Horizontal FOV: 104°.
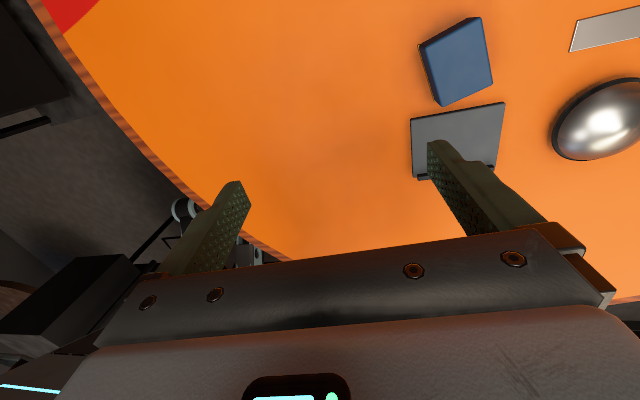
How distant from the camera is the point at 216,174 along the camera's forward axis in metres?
0.44

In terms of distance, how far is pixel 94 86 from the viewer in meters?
0.38

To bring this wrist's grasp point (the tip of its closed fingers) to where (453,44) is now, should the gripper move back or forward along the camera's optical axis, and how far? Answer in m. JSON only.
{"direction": "forward", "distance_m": 0.104}

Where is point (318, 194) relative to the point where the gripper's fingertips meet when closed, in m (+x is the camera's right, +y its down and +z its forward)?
(-0.009, 0.005, 0.279)

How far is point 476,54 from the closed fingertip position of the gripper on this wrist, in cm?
23.3

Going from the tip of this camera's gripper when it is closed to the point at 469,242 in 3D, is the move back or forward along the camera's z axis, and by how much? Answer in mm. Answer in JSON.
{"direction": "back", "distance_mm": 92}

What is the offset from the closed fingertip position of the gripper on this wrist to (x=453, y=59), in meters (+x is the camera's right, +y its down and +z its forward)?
(0.134, -0.134, 0.112)

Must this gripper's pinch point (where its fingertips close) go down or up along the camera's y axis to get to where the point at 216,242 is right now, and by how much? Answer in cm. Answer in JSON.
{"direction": "down", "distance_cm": 3.5}

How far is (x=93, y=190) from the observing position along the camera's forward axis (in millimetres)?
1553

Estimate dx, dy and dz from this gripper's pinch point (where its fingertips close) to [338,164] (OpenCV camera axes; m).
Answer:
(0.022, -0.041, 0.240)

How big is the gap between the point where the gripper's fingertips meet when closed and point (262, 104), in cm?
25.2

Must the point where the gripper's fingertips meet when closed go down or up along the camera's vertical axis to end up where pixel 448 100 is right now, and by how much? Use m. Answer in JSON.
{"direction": "up", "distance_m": 0.100}

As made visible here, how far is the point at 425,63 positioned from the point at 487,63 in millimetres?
61

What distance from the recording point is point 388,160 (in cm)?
37.6

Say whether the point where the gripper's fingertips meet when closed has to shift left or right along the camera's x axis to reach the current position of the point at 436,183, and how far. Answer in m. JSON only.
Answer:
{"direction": "right", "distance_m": 0.054}

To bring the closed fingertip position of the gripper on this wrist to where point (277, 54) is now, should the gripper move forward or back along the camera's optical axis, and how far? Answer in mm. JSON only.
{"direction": "forward", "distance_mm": 163}

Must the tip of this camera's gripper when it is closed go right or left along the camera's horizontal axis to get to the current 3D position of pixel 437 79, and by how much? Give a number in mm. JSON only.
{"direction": "right", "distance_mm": 123}

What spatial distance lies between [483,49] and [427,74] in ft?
0.19

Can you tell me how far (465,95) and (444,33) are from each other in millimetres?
69

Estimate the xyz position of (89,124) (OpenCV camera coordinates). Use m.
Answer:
(-1.174, -0.384, 1.275)
